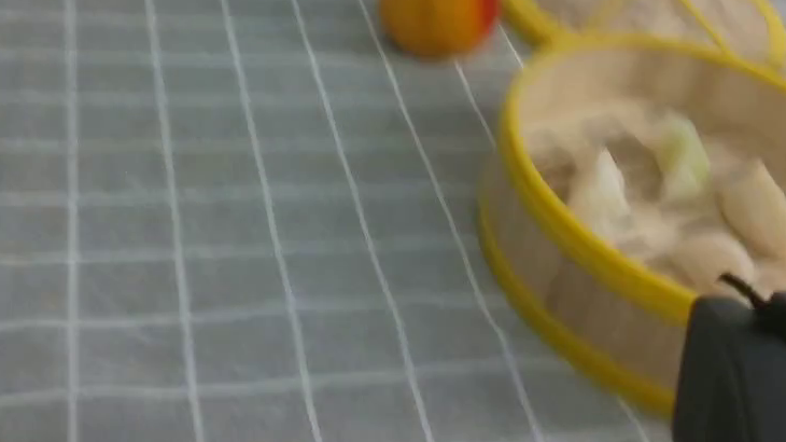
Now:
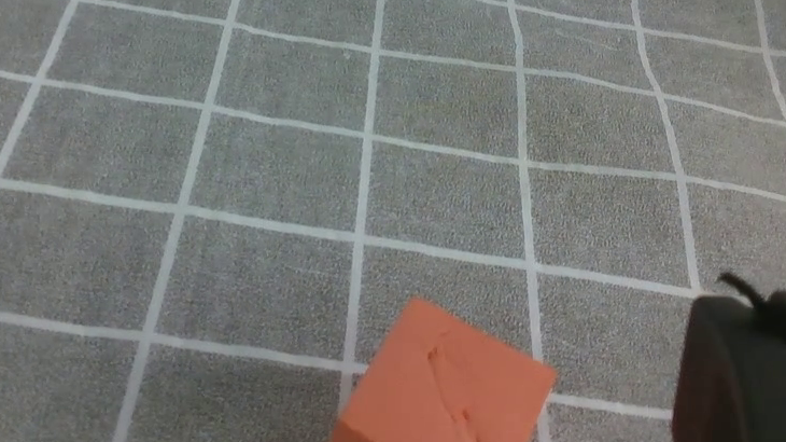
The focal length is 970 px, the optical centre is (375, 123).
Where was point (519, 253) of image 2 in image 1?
out of view
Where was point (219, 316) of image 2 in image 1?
out of view
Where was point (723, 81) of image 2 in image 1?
[376, 416]
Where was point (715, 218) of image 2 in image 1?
out of view
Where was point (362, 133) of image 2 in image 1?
out of view
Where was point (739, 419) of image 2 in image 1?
on the gripper
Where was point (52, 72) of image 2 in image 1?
out of view
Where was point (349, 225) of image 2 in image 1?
out of view
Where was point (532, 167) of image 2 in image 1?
out of view
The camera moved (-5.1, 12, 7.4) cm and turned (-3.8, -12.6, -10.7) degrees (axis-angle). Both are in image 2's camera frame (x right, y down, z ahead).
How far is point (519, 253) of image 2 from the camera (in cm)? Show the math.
Same point in image 1: out of view, so can't triangulate
Estimated depth ≈ 26.7 cm
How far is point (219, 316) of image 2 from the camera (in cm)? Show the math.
Same point in image 1: out of view, so can't triangulate
Estimated depth ≈ 23.3 cm
